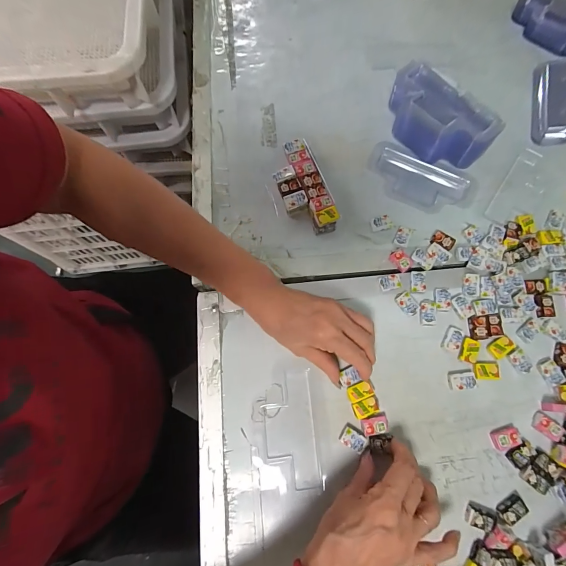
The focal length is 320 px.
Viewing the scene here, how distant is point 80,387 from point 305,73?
49.2cm

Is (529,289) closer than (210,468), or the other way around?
(210,468)

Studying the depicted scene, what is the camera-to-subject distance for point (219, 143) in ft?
1.448

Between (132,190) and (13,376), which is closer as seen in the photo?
(13,376)

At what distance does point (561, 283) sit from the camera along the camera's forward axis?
1.103ft

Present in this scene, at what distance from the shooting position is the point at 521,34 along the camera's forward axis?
489mm

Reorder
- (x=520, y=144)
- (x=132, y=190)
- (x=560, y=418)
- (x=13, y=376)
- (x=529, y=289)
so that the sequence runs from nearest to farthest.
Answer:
(x=13, y=376)
(x=132, y=190)
(x=560, y=418)
(x=529, y=289)
(x=520, y=144)

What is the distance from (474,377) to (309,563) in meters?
0.236

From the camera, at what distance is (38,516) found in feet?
0.665

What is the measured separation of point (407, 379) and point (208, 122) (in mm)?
421

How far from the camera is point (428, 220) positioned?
387 mm

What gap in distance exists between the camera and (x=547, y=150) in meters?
0.411

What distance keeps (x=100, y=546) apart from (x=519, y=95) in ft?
2.671

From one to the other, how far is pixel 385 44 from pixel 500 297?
1.344 ft

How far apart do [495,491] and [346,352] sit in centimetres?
21.1

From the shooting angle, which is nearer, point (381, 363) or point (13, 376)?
point (13, 376)

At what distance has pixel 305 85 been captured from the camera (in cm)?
47.6

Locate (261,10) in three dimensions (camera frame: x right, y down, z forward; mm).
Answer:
(-30, -418, 518)

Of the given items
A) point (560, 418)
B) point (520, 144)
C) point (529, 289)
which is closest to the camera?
point (560, 418)

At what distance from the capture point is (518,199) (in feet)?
1.280

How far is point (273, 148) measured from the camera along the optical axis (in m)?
0.437

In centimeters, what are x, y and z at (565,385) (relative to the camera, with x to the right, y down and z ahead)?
(30.3, 11.0, 31.1)

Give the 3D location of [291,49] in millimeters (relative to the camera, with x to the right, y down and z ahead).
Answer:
(15, -350, 500)
